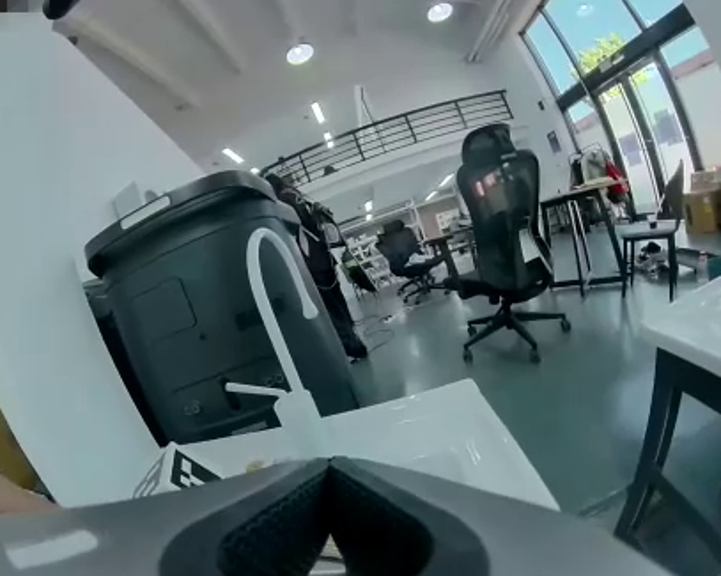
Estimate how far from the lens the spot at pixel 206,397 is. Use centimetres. About 53.3cm from the camera.
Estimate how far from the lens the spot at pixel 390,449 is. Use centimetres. About 32.9cm from the camera.
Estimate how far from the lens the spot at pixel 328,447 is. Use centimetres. About 34.0cm from the camera.
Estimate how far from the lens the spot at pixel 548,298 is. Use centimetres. About 195.3cm from the camera.
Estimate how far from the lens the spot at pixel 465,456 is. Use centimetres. About 27.5cm from the camera.
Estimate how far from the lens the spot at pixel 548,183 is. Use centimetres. About 488.9cm from the camera.
